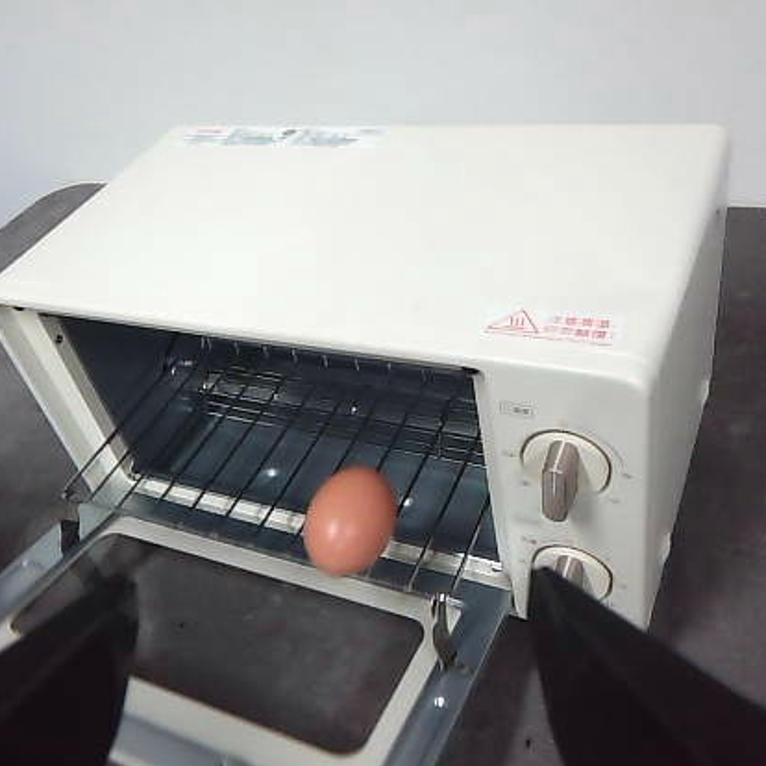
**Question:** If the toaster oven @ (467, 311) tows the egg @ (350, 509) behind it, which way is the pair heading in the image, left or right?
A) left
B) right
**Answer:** B)

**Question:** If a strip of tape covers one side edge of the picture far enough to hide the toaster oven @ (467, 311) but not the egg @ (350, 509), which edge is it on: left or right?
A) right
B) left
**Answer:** A)

